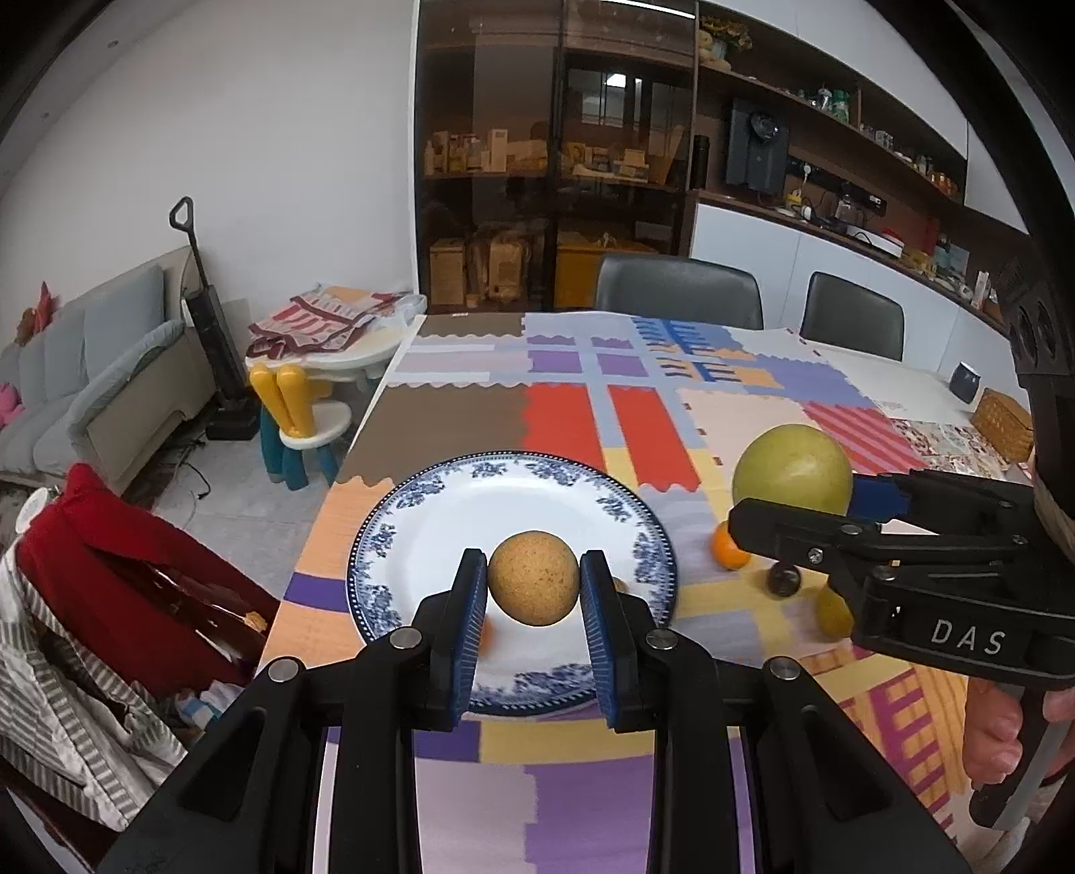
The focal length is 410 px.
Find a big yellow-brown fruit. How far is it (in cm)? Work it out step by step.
Pixel: (531, 569)
Edge pixels: (488, 578), (578, 578)
Apparent size = 578 - 488 = 90 px
Actual size ≈ 2.6 cm
Distance from the camera = focal length × actual size / apparent size = 410 × 2.6 / 90 = 11.8 cm
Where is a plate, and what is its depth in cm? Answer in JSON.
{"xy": [479, 499], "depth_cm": 31.7}
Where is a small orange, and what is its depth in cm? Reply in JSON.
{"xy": [725, 559], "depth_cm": 26.3}
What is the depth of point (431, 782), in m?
0.158
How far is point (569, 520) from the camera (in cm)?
30.3
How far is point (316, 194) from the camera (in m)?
1.199
